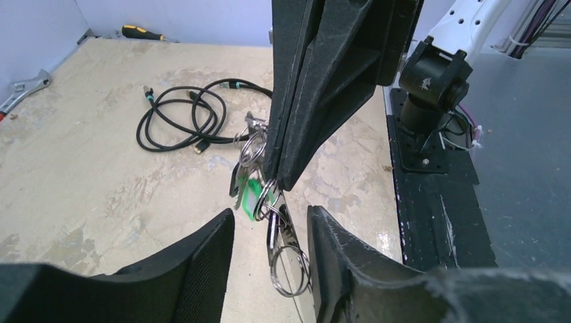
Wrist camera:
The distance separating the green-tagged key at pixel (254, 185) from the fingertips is 1.9 centimetres.
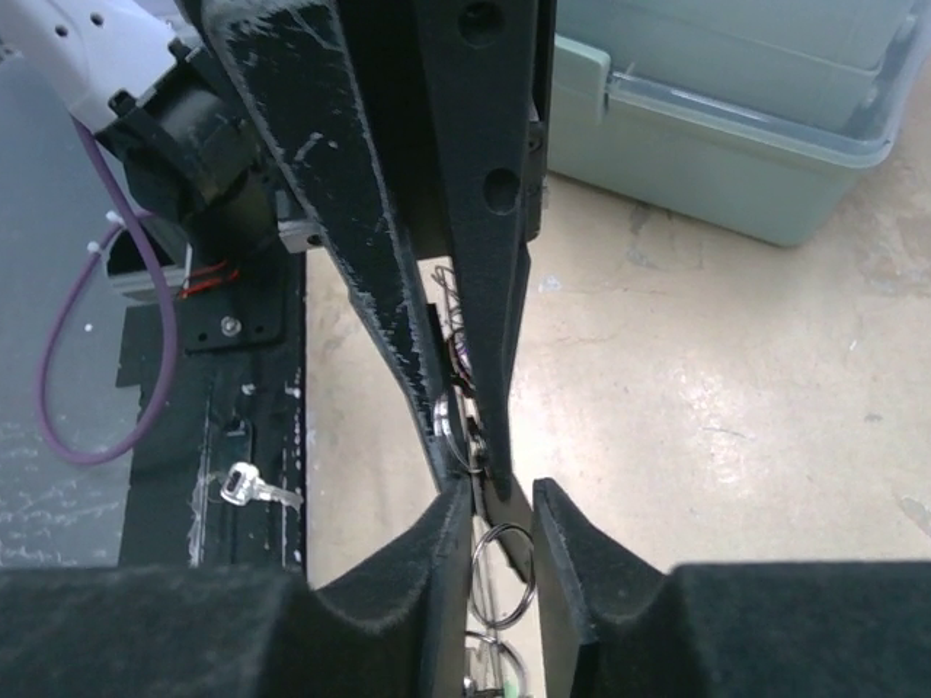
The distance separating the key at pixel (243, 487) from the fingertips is 30.6 centimetres.
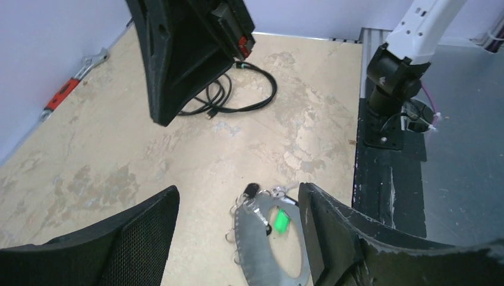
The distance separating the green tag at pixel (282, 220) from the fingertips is 30.0 centimetres.
